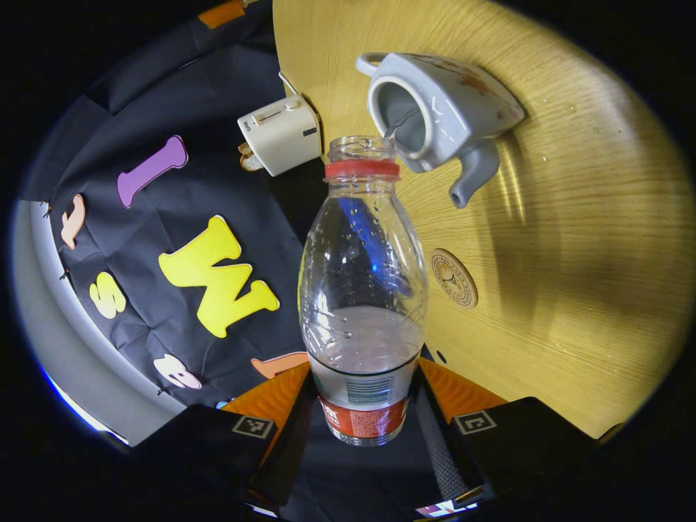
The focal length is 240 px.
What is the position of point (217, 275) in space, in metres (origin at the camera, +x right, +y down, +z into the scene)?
(-0.404, 0.049, 0.631)

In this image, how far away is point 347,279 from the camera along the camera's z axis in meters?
0.084

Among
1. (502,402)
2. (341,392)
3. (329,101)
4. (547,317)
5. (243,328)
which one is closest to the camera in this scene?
(502,402)

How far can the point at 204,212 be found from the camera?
0.609m

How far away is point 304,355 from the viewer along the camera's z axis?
0.676m

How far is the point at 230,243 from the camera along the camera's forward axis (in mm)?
630

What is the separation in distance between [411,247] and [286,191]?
616 millimetres

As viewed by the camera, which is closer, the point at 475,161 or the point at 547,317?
the point at 475,161

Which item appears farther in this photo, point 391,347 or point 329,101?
point 329,101

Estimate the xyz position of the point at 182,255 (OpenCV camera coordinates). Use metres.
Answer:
(-0.542, -0.024, 0.614)

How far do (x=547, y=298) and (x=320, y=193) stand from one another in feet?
2.007

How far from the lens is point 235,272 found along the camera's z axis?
637 mm

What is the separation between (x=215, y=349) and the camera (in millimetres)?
658

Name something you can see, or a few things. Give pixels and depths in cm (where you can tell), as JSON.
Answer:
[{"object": "toaster", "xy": [280, 134], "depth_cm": 35.2}, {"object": "coaster", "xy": [454, 278]}, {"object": "bottle", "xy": [364, 290], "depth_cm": 8.3}, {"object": "teapot", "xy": [436, 109]}]

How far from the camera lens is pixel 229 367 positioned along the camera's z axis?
26.42 inches

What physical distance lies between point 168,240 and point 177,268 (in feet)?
0.371

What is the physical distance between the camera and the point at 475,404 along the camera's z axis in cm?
6.8

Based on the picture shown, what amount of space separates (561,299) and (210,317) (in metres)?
0.819
